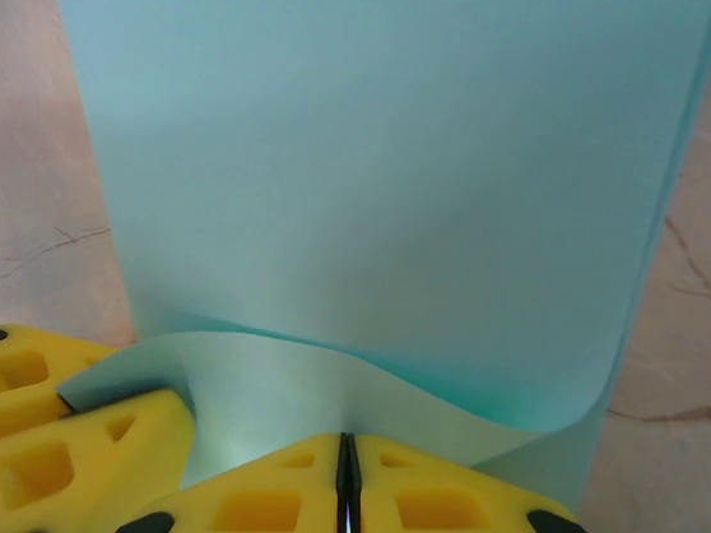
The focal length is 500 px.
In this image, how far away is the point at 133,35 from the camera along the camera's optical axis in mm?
87

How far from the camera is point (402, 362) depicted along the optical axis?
0.264ft

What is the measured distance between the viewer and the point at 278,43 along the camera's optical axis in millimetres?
74

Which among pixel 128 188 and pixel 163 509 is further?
pixel 128 188

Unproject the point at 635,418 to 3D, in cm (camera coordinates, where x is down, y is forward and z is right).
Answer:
(2.0, 6.6, 3.6)

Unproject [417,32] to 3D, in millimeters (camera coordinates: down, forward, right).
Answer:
(-30, 64, 8)

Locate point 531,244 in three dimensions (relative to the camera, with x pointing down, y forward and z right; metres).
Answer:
(-0.003, 0.065, 0.023)

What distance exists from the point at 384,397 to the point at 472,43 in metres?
0.06

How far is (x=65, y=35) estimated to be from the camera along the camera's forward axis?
0.10 meters

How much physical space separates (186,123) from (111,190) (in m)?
0.03

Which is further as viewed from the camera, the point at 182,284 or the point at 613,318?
the point at 182,284

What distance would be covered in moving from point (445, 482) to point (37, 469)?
0.07m

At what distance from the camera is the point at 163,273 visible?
0.338 ft

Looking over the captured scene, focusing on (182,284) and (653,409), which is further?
(182,284)

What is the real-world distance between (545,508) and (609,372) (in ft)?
0.06

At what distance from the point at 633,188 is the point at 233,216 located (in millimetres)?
62

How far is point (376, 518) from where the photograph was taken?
0.06 metres

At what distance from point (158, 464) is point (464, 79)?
8.4cm

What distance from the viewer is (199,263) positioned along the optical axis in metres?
0.10

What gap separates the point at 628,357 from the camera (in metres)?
0.06

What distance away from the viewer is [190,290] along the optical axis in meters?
0.10

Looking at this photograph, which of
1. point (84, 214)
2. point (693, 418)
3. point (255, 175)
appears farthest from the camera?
point (84, 214)

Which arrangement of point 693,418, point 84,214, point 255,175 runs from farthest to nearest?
point 84,214 > point 255,175 > point 693,418
